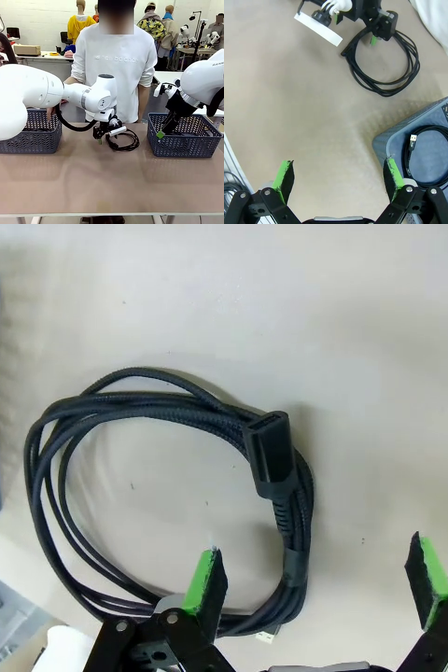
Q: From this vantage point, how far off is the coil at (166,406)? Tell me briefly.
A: Looks like 15.1 centimeters.
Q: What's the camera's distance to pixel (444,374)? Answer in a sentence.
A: I'd say 12.0 centimeters.
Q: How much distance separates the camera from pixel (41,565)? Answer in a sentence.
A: That's 25.7 centimeters.
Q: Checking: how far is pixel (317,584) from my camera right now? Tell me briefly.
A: 18.0 centimeters, roughly.
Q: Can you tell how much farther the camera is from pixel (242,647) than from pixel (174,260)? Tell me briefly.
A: Close to 8.9 centimeters.
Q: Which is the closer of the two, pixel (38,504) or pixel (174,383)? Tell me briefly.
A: Pixel (174,383).
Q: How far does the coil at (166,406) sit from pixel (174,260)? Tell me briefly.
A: Close to 6.7 centimeters.
